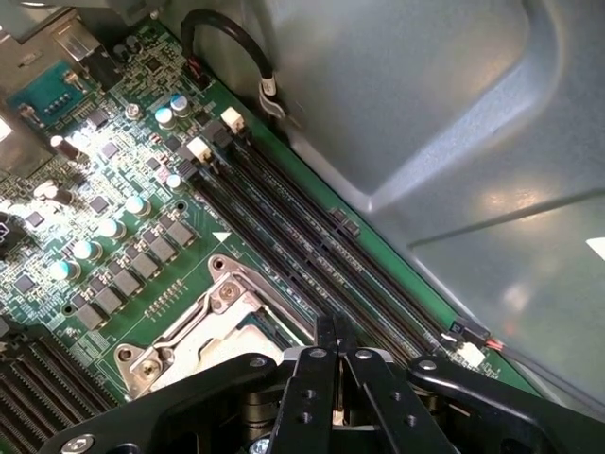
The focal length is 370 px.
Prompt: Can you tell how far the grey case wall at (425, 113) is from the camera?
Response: 3.9in

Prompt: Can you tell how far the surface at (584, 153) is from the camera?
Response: 2.6in

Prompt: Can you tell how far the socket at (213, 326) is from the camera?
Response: 6.3in

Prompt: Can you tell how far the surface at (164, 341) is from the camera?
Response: 6.3in

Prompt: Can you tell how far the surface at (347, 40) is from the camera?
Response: 3.9in

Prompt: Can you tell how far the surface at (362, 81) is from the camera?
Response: 4.3in

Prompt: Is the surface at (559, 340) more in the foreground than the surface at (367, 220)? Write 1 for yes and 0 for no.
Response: 1

